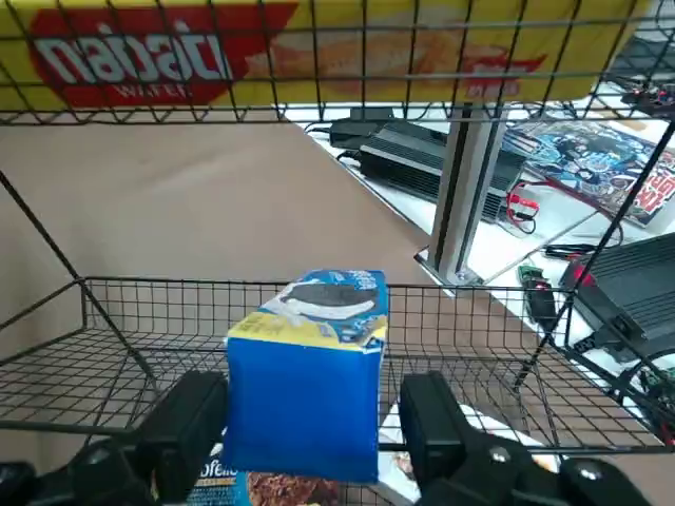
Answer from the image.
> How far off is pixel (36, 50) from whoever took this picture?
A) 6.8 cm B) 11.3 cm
B)
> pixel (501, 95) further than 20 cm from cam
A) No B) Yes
A)
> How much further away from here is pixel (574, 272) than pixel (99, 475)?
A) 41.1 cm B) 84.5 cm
A)
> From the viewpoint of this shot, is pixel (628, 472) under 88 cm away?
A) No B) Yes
B)
